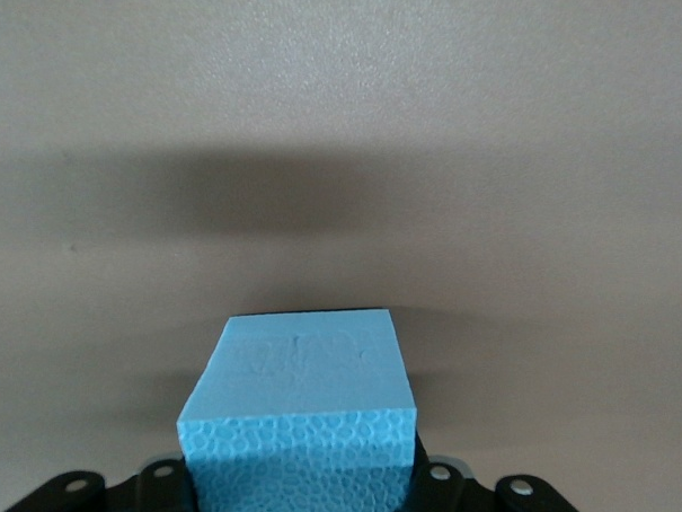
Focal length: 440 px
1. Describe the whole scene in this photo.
A light blue block with a dimpled front face sits at the bottom centre, with black parts fitted with silvery screws or pins on either side of it. Behind it is a plain greyish-beige surface with a few soft, dark shadows. Nothing else stands out in view.
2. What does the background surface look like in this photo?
It is a plain, smooth greyish-beige surface with soft shadows across it.
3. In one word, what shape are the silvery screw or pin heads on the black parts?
Round
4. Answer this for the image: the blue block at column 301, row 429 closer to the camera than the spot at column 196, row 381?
Yes
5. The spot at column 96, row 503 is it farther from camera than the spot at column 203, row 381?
No
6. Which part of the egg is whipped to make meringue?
The egg whites
